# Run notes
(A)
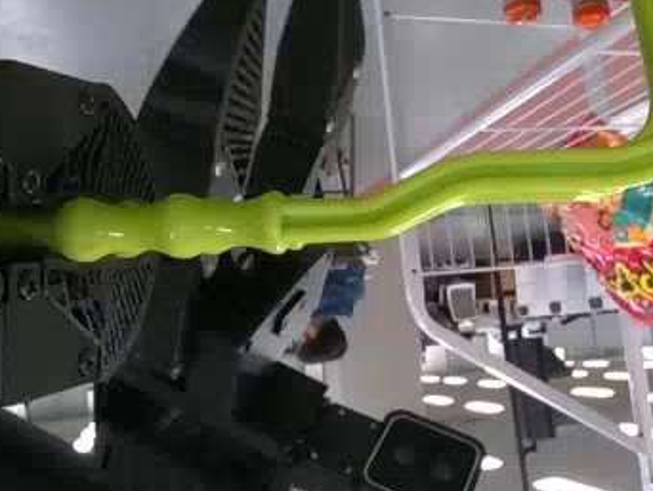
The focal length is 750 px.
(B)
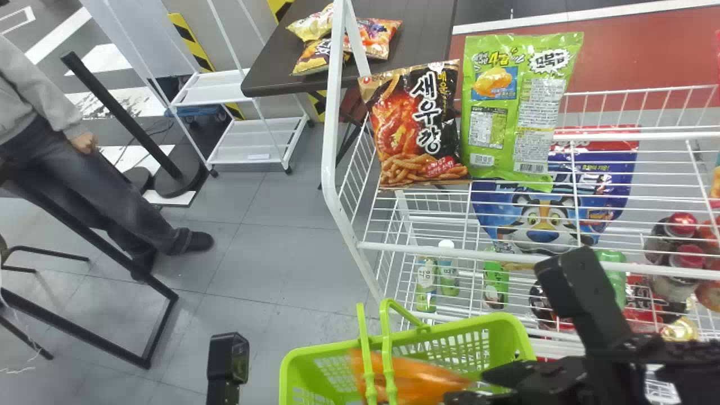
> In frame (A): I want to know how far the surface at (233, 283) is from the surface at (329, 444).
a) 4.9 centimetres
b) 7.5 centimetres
b
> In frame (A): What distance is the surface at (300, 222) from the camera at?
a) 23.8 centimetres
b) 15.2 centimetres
b
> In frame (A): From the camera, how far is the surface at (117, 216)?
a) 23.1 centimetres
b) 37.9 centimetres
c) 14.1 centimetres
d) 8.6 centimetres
c
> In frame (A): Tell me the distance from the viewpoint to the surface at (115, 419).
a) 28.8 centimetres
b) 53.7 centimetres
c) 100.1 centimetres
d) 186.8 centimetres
a
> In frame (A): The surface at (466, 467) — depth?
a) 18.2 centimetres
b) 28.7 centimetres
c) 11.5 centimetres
b
